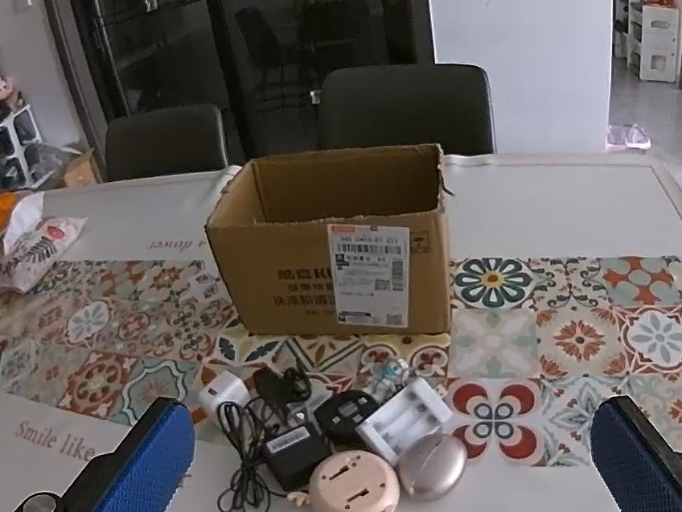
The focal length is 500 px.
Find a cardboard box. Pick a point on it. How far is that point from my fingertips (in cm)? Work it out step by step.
Where the fingertips would meet: pixel (395, 399), depth ~ 12.9 cm
Cardboard box: pixel (287, 207), depth ~ 61.1 cm
Forward = object depth - fingertip depth = 61.1 - 12.9 = 48.2 cm
Right of the fingertips ~ -13.2 cm
Down from the fingertips ~ -10.5 cm
Total distance = sqrt(forward**2 + right**2 + down**2) = sqrt(48.2**2 + (-13.2)**2 + (-10.5)**2) = 51.1 cm
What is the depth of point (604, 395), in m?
0.432
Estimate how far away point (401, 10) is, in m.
1.538
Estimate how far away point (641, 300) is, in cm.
52.4
